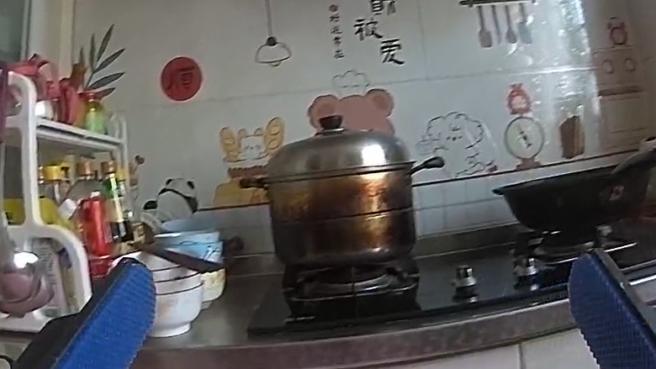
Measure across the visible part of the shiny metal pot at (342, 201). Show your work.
Physical size ≈ 25.7 cm
Edges: (266, 173), (414, 226)
Size in the image = sqrt((414 - 266)^2 + (226 - 173)^2) = 157 px
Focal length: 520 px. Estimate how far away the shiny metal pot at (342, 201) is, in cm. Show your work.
Distance from the camera = focal length * physical size / size in the image = 520 * 25.7 / 157 = 85.1 cm
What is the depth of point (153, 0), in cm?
116.5
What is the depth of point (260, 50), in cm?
116.7
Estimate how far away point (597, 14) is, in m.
1.231
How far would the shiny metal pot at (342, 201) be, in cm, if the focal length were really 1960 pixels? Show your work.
Distance from the camera = focal length * physical size / size in the image = 1960 * 25.7 / 157 = 320.8 cm
